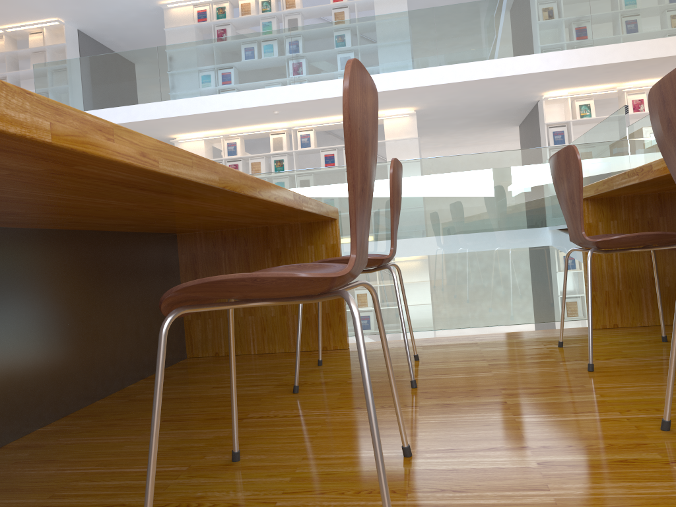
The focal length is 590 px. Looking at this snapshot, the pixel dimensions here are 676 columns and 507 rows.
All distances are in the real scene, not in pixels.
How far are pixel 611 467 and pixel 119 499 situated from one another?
2.94 feet

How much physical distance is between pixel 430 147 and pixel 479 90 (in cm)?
422

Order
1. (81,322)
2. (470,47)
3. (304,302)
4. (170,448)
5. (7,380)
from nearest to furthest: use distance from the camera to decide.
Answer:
(304,302) → (170,448) → (7,380) → (81,322) → (470,47)

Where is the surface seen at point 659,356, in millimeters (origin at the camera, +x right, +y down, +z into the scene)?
(1033, 332, 1879)

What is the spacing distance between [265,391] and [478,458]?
874 millimetres

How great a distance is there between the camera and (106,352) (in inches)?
77.8

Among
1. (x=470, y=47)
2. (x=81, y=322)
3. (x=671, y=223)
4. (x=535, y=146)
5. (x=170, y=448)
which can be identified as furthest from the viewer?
(x=535, y=146)

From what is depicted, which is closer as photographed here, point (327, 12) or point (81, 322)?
point (81, 322)

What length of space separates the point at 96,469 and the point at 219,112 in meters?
6.84

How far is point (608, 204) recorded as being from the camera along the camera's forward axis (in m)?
2.47

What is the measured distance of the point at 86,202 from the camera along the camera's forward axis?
1.13 m

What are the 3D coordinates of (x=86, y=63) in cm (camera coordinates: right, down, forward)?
(-341, -257, 794)

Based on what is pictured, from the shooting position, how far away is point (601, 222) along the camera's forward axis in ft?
8.13

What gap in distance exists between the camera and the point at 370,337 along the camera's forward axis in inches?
384

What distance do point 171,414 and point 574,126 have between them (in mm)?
10653

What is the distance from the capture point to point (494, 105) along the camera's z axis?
8491 mm

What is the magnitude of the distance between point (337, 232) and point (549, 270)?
37.1 inches

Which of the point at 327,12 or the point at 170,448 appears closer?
the point at 170,448

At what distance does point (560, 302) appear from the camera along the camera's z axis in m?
2.56

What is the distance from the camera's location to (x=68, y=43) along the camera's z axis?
9.23 m

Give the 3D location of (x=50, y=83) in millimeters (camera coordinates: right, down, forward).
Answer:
(-3942, -2331, 8027)

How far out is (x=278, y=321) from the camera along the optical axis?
254cm

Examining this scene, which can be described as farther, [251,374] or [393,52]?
[393,52]
